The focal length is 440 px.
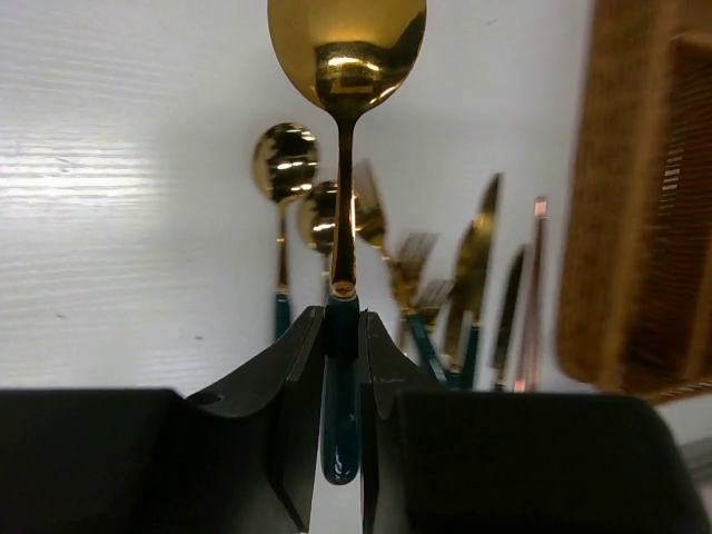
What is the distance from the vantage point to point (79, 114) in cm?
22.1

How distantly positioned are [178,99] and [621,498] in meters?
0.259

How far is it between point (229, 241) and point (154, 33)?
0.380 feet

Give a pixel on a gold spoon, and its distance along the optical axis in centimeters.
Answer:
(346, 50), 10.8 centimeters

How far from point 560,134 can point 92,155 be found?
317 mm

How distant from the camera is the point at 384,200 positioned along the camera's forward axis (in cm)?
29.2

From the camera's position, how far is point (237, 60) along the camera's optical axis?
24.2 centimetres

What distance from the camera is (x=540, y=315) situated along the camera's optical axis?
1.193ft

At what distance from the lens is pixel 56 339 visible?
0.780ft

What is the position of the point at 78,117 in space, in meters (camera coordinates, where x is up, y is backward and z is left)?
(0.078, -0.221, 0.142)

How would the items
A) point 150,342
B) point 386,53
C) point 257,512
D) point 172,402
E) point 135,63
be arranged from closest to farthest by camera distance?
point 172,402 → point 257,512 → point 386,53 → point 135,63 → point 150,342

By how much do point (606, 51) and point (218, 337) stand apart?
333mm

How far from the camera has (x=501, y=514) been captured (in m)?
0.029

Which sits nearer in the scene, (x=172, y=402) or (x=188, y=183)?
(x=172, y=402)

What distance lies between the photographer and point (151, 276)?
24.9 centimetres

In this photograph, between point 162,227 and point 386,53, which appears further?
point 162,227

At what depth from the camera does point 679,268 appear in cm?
36.2

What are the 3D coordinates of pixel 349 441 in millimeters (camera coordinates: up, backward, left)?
(-54, -139, 2)
